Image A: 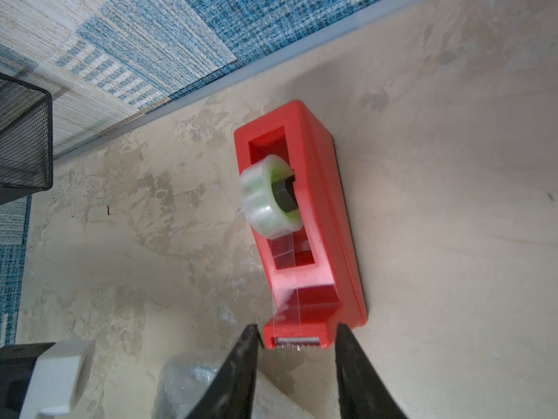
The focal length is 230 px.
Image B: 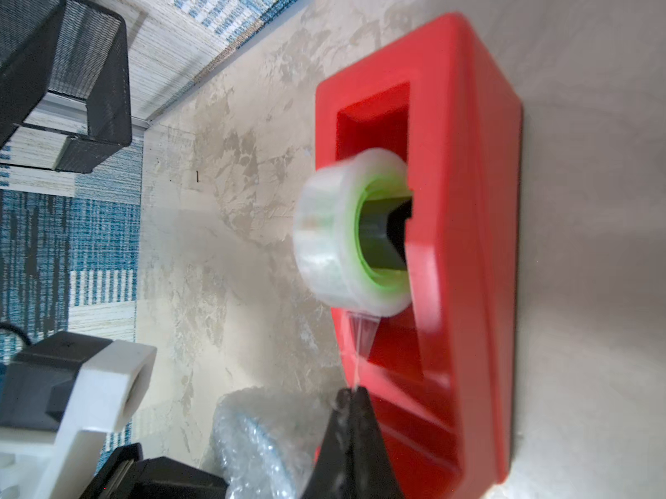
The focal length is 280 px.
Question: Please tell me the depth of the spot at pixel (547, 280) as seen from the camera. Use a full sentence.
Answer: The spot at pixel (547, 280) lies at roughly 10.8 centimetres from the camera.

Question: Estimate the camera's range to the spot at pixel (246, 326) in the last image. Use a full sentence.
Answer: Measured from the camera, the spot at pixel (246, 326) in the last image is 28.8 centimetres away.

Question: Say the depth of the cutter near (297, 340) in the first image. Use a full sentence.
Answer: The cutter near (297, 340) in the first image sits 13.9 centimetres from the camera.

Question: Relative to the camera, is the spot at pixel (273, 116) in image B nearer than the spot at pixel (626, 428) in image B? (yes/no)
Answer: No.

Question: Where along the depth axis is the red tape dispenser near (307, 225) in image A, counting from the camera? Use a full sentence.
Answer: The range from the camera to the red tape dispenser near (307, 225) in image A is 14.9 centimetres.

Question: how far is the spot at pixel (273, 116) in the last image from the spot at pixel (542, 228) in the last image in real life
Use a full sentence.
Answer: The vector from the spot at pixel (542, 228) in the last image to the spot at pixel (273, 116) in the last image has a length of 22.9 centimetres.

